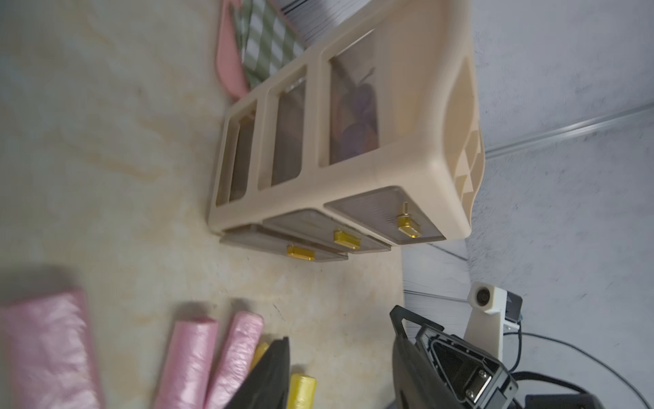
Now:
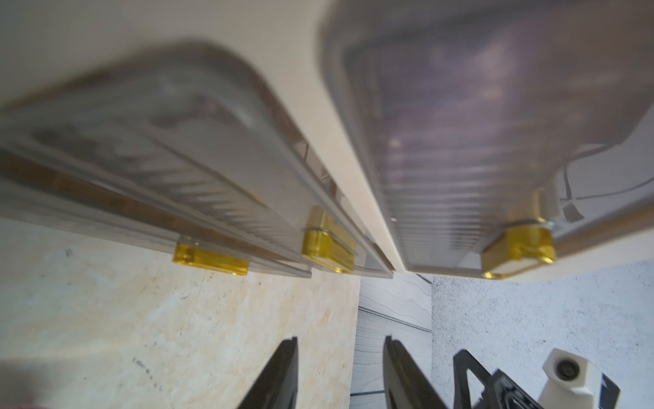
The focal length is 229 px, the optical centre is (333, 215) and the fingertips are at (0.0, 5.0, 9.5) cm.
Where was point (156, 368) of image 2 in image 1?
[281, 310]
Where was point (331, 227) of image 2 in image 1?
[343, 229]
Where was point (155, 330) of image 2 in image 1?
[278, 292]
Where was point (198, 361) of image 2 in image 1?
[297, 310]
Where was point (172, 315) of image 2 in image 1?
[284, 285]
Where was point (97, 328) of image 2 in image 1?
[260, 289]
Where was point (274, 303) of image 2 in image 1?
[332, 283]
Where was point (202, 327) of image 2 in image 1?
[296, 293]
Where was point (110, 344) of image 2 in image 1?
[265, 296]
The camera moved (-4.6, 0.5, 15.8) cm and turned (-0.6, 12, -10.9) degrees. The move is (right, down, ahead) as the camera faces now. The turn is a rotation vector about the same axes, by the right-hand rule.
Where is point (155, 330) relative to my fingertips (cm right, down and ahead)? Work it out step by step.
Match in image 1: (278, 292)
Lens distortion: small
With the camera's turn undone = (278, 292) rotated by (0.6, -12, 10.9) degrees = (209, 278)
Disparity in x = 209 - 155 = 54 px
Pixels from centre = 209 - 333 = -124 px
Depth = (focal length * move right - pixels from centre * move ahead) / disparity = (229 * (-4.6) - (-124) * 15.8) / 54 = (-1053.4 - (-1959.2)) / 54 = 905.8 / 54 = 16.8 cm
Right of the camera ≈ -13.1 cm
Down from the camera ≈ 8.0 cm
From the fingertips = (right, down, depth) - fingertips = (-13.1, 8.0, 16.8) - (0.0, 5.0, 9.5) = (-13.1, 3.0, 7.3) cm
Is that point where the fingertips would close? no
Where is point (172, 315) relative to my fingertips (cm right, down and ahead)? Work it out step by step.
Match in image 1: (284, 285)
Lens distortion: small
With the camera's turn undone = (284, 285) rotated by (0.6, -12, 10.9) degrees = (218, 272)
Disparity in x = 218 - 172 = 46 px
Pixels from centre = 218 - 333 = -115 px
Depth = (focal length * move right - pixels from centre * move ahead) / disparity = (229 * (-4.6) - (-115) * 15.8) / 46 = (-1053.4 - (-1817)) / 46 = 763.6 / 46 = 16.6 cm
Right of the camera ≈ -11.7 cm
Down from the camera ≈ 6.8 cm
From the fingertips = (right, down, depth) - fingertips = (-11.7, 6.8, 16.6) - (0.0, 5.0, 9.5) = (-11.7, 1.8, 7.1) cm
Is that point where the fingertips would close? no
